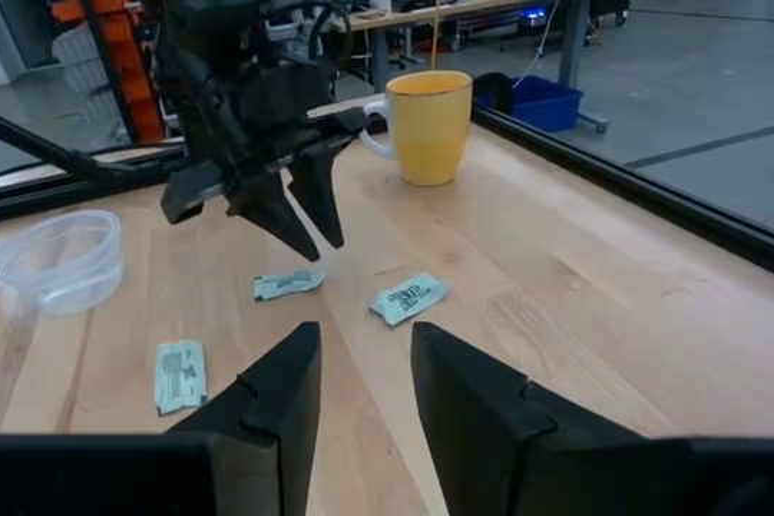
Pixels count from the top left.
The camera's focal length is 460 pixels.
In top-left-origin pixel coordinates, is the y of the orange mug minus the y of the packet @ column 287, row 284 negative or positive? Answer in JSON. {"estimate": "negative"}
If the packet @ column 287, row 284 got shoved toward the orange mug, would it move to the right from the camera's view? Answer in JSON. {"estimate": "yes"}
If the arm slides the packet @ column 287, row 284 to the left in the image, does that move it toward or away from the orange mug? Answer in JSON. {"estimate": "away from"}
